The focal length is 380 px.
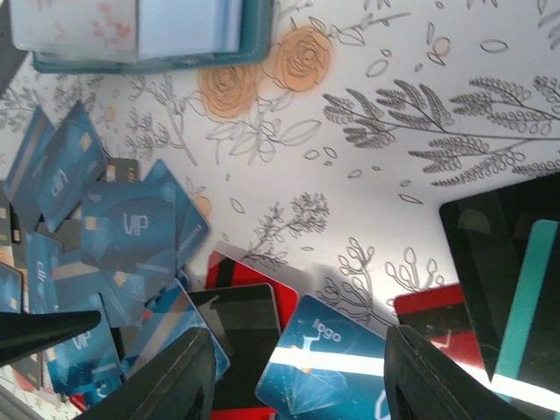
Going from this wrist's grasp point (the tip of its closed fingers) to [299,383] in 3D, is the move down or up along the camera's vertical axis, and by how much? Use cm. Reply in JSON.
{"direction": "down", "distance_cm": 3.6}

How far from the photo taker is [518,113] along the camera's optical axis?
0.381 feet

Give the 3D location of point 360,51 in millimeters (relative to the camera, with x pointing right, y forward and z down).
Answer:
(31, 144, -61)

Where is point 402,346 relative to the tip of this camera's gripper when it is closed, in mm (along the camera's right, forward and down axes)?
(21, -14, -5)

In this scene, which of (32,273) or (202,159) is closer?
(202,159)

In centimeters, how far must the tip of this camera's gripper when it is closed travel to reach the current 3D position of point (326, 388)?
6.4

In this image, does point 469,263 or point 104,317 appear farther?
point 104,317

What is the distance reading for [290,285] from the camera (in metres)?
0.17

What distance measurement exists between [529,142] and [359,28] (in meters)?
0.07

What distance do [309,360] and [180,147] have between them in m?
0.12

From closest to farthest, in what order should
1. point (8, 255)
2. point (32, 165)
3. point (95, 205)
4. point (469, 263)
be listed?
point (469, 263) < point (95, 205) < point (32, 165) < point (8, 255)

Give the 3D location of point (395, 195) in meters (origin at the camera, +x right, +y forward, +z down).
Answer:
(0.044, 0.140, -0.005)

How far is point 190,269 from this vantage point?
0.671 feet

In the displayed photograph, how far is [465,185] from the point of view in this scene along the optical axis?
0.415 ft

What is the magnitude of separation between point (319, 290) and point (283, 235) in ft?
0.10

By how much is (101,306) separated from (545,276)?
0.24m

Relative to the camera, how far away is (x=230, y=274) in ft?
0.60

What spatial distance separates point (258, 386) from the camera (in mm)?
159

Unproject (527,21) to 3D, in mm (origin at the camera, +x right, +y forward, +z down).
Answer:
(77, 113, -59)

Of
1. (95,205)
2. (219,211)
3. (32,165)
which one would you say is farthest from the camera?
(32,165)

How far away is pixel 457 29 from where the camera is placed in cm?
12.4

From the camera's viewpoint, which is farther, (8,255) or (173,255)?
(8,255)

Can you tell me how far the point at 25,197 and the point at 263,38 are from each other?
23.9cm

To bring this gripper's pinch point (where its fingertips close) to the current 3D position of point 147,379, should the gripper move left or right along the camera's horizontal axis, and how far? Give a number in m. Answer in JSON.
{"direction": "left", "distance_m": 0.030}

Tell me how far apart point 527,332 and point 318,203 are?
0.285 feet

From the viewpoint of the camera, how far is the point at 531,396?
116 millimetres

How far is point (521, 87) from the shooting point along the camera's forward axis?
115mm
